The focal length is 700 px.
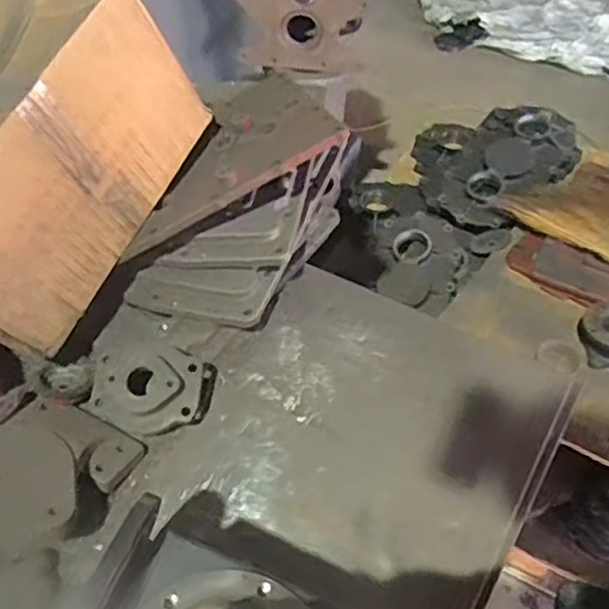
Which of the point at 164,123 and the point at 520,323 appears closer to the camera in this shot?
the point at 164,123

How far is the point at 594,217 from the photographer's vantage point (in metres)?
1.497

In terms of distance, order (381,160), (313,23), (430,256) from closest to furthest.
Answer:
(313,23) < (430,256) < (381,160)

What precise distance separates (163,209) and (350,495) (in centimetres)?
38.9

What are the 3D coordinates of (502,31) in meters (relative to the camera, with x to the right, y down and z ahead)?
(0.632, -0.870, 2.287)

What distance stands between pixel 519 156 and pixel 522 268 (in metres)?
0.339

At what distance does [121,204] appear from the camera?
31.02 inches

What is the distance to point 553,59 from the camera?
2290 millimetres

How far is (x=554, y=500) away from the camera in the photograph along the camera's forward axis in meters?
1.180

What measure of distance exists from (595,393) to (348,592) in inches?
31.72

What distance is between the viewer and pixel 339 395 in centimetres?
79.6

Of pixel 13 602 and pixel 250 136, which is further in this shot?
pixel 250 136

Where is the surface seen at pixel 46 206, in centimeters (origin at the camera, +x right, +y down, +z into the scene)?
(-26.8, -10.1, 71.7)

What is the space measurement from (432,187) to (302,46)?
1.601 feet

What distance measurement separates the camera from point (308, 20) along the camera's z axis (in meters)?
1.362

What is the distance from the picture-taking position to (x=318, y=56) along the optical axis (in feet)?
4.620

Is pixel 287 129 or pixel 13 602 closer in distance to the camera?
pixel 13 602

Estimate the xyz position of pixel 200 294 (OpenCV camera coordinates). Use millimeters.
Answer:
(-125, -11, 831)

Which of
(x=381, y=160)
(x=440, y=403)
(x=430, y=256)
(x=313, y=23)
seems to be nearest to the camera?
(x=440, y=403)

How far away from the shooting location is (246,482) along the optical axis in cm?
73.0

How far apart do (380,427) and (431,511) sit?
0.109m

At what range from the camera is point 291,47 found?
4.593 feet

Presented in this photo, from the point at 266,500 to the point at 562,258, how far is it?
976mm
